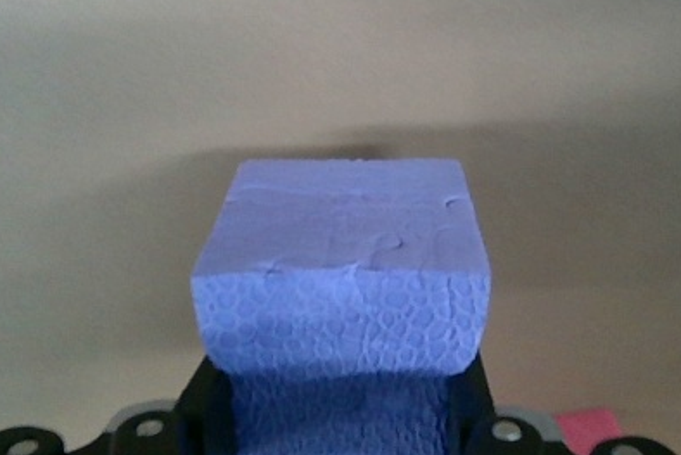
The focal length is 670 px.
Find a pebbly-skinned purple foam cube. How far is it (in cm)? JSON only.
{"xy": [341, 275], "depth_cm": 12.9}
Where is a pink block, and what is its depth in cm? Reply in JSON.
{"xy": [586, 428], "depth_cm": 26.7}
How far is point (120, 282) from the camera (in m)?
0.238
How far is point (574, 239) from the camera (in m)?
0.245
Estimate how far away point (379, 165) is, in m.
0.180
